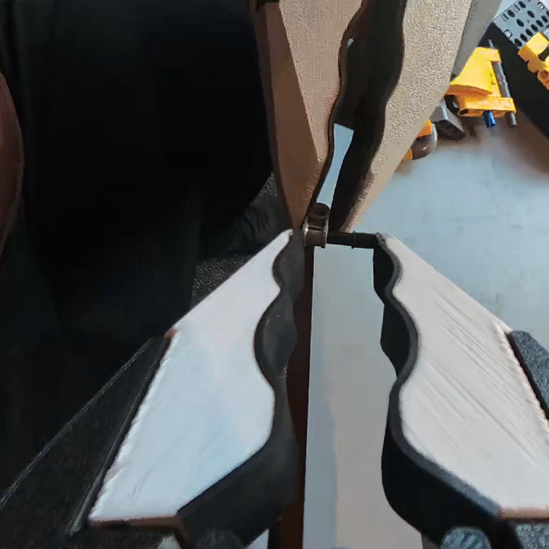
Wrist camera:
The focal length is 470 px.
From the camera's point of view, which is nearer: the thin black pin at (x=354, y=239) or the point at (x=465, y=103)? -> the thin black pin at (x=354, y=239)
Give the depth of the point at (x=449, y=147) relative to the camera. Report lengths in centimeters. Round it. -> ~26 centimeters
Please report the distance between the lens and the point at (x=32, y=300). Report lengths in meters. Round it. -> ~0.28 meters
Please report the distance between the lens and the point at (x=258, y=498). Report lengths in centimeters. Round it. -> ~7 centimeters
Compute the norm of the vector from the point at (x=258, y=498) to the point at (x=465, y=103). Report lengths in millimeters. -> ~239 millimeters
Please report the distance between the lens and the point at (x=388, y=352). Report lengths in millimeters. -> ~109 millimeters
